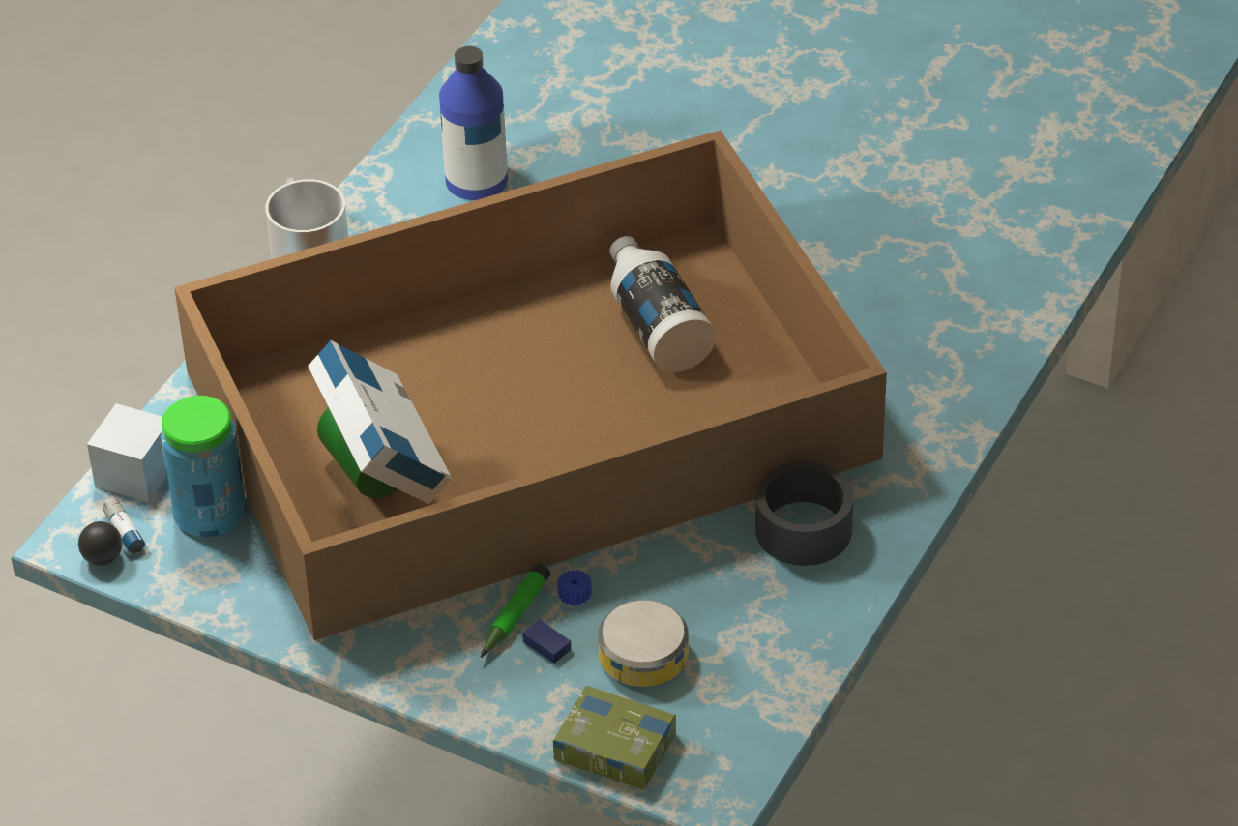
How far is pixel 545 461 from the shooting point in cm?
344.3

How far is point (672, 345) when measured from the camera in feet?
11.484

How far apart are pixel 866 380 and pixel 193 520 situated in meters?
0.669

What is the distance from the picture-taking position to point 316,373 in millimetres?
3337

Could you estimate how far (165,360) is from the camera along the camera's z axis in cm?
452.6

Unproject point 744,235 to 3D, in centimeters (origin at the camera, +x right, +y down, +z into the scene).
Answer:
(13.1, -18.6, 360.8)

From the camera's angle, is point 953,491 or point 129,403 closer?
point 953,491

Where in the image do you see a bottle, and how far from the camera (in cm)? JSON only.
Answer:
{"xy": [473, 129], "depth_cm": 365.9}

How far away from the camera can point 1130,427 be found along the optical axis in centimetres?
440.2

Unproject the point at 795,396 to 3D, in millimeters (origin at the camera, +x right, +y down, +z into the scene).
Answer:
(171, -16, 3336)

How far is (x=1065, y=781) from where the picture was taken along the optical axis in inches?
157.30

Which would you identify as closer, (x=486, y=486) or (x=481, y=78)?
(x=486, y=486)

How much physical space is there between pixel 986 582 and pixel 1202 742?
13.66 inches

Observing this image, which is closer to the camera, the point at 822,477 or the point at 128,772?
the point at 822,477

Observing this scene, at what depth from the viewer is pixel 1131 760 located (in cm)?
401.5

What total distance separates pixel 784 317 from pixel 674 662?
19.22 inches

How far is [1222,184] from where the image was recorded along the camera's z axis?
15.305 ft

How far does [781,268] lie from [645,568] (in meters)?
0.376

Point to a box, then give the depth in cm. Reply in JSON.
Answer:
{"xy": [614, 737], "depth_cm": 315.6}
